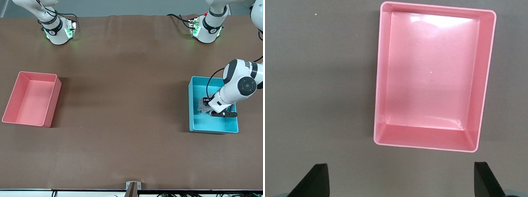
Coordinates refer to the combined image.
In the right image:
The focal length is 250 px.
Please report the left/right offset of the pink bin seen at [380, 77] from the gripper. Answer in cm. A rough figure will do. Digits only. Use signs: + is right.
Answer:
-7
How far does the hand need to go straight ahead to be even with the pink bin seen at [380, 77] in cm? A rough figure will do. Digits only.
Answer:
41
